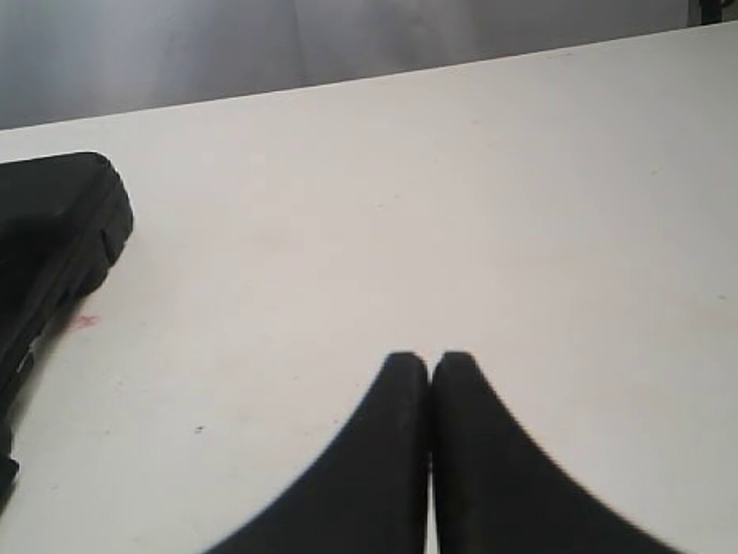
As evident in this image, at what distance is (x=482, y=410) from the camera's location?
96 millimetres

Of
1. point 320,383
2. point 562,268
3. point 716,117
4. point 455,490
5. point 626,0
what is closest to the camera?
point 455,490

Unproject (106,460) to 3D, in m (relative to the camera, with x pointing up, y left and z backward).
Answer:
(-0.083, 0.119, -0.376)

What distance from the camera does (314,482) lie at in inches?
3.19

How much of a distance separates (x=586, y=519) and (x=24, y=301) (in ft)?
1.327

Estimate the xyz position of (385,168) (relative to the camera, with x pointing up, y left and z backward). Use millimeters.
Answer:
(76, -11, -550)

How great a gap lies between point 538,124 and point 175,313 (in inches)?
11.33

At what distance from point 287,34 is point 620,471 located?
1.987ft

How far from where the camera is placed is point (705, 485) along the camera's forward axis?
1.008 ft

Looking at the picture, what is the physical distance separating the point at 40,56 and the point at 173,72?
13.7 centimetres

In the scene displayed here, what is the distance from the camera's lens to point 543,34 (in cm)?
79.4

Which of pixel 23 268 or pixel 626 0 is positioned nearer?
pixel 23 268

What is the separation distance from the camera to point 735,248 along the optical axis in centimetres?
41.5

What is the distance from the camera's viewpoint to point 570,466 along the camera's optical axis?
32.6 cm

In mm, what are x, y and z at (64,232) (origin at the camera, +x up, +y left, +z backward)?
(25, 171, -460)

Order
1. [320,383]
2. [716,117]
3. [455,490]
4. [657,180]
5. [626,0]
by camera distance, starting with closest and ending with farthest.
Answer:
[455,490] → [320,383] → [657,180] → [716,117] → [626,0]

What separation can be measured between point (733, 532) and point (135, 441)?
0.854 feet

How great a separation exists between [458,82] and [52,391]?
392mm

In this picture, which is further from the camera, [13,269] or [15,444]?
[13,269]

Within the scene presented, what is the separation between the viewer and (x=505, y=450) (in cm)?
8.7

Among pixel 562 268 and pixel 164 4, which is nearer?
pixel 562 268

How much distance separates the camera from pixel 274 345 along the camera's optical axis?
42.1 cm

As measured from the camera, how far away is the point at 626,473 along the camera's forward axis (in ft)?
1.045
